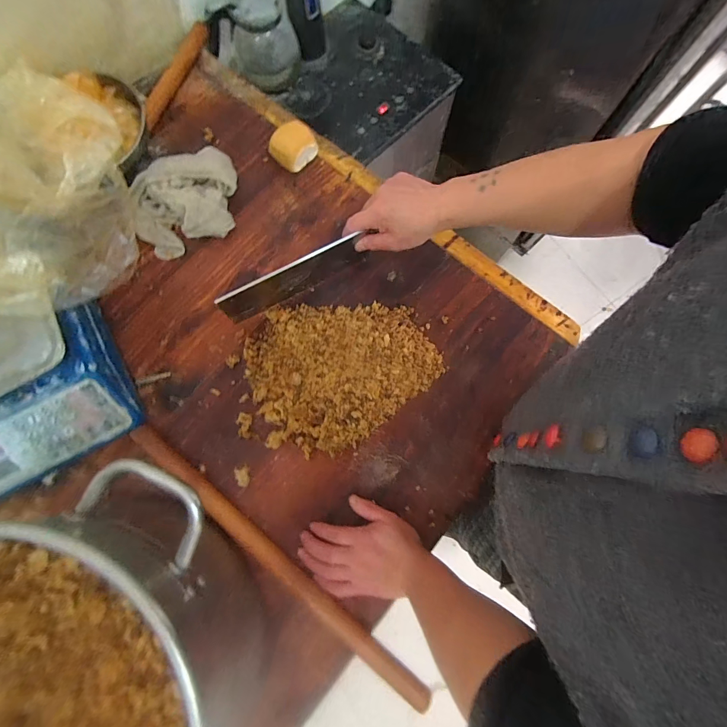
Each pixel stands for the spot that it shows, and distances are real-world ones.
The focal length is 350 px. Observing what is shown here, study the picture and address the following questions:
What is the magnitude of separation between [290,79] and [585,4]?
0.565 m

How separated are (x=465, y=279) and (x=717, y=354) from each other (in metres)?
0.409

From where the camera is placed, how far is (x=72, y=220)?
40.8 centimetres

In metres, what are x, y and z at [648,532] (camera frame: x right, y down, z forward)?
(0.118, 0.070, 0.147)

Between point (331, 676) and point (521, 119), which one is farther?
point (521, 119)

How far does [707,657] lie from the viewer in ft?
0.364

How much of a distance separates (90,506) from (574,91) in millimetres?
1212

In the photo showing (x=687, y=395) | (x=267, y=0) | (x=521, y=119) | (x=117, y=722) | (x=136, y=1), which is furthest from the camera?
(x=521, y=119)

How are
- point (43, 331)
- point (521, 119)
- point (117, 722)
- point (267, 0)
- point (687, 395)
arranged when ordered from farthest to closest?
point (521, 119) > point (267, 0) > point (43, 331) > point (117, 722) > point (687, 395)

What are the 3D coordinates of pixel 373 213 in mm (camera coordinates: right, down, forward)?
(11, -166, 392)

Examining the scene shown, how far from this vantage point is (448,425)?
48.5cm

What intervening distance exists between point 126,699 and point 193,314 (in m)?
0.424

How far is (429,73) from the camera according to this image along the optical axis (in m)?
0.694

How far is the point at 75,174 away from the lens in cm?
43.4

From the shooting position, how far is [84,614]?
13.60 inches

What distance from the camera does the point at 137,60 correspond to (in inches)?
23.32

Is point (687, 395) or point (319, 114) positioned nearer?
point (687, 395)

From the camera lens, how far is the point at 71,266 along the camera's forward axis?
422 millimetres

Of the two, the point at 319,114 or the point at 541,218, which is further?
the point at 319,114

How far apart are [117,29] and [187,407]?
1.944 feet

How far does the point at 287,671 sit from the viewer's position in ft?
1.351

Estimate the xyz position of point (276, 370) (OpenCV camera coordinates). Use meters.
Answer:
(-0.120, 0.010, 0.488)

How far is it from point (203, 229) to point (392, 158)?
511mm
